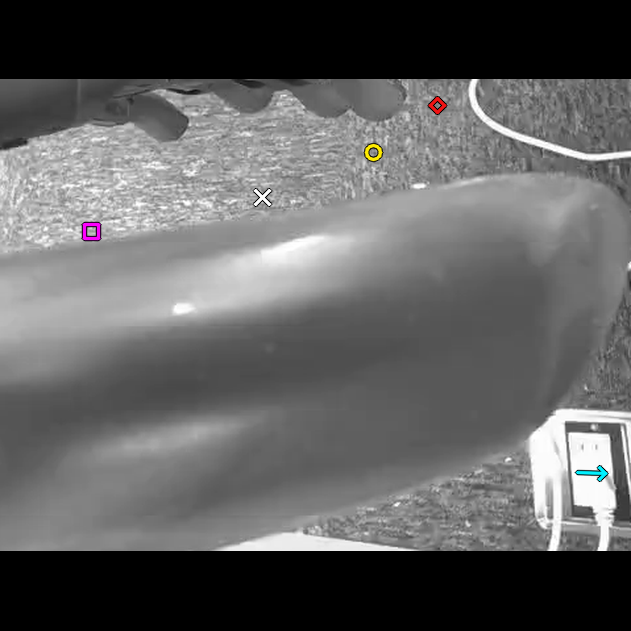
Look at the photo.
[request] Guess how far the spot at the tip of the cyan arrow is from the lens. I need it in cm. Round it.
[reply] 51 centimeters.
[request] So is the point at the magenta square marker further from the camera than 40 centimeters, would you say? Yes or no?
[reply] Yes.
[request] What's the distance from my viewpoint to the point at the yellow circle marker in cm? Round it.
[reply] 64 centimeters.
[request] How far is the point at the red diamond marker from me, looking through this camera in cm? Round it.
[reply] 64 centimeters.
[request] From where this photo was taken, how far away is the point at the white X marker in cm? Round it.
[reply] 66 centimeters.
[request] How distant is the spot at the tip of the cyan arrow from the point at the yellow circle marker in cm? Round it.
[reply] 39 centimeters.
